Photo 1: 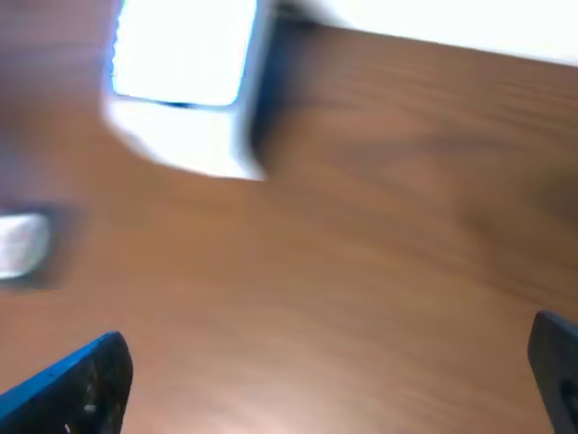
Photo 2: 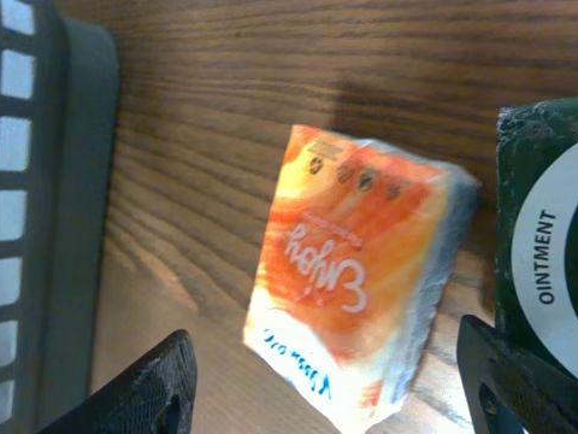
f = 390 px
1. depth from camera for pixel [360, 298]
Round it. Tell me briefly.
The camera's distance to pixel [360, 298] comes out to 9 centimeters.
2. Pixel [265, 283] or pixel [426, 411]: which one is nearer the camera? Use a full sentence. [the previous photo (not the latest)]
For pixel [265, 283] versus pixel [426, 411], closer to the camera is pixel [426, 411].
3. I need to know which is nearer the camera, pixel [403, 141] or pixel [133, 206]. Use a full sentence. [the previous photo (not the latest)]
Between pixel [403, 141] and pixel [133, 206], the one more in the foreground is pixel [403, 141].
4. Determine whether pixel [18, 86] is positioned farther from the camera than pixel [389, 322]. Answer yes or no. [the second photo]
Yes.
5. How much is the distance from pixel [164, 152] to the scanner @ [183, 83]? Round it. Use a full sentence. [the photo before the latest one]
As the crow flies, pixel [164, 152] to the scanner @ [183, 83] is 7 centimeters.
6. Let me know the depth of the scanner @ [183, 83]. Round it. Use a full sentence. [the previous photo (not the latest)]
The z-distance from the camera to the scanner @ [183, 83] is 27 centimeters.
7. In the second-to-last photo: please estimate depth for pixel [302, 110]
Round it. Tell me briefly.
Pixel [302, 110] appears at a camera distance of 32 centimeters.
